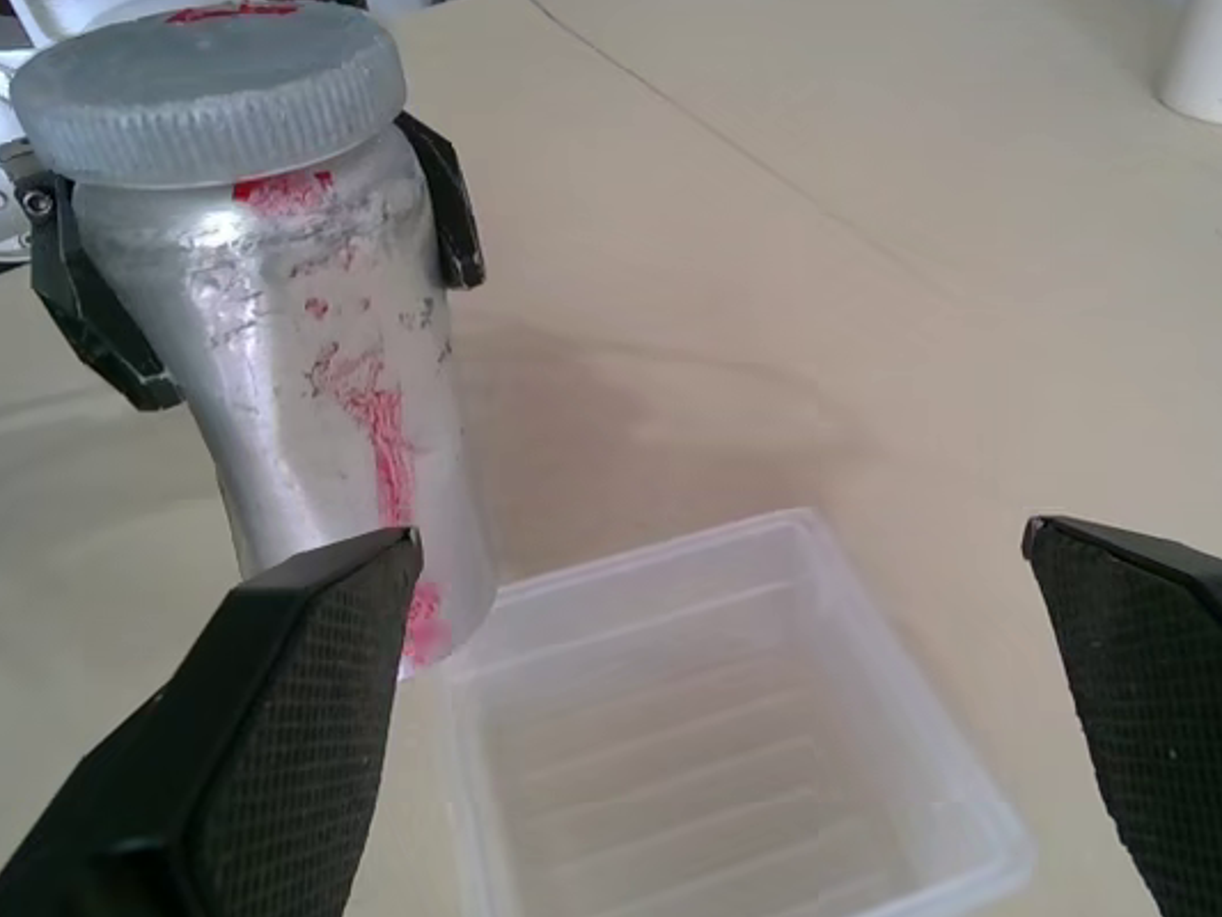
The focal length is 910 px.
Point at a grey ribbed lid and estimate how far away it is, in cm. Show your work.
Position in the image: (230, 92)
Endpoints: (24, 128), (399, 63)
Size in the image = √((399 − 24)² + (128 − 63)²) = 381 px
Physical size ≈ 5.1 cm
Depth = focal length × physical size ÷ size in the image = 910 × 5.1 ÷ 381 = 12.2 cm
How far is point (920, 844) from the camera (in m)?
0.204
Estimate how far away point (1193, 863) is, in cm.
7.3
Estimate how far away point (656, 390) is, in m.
0.340
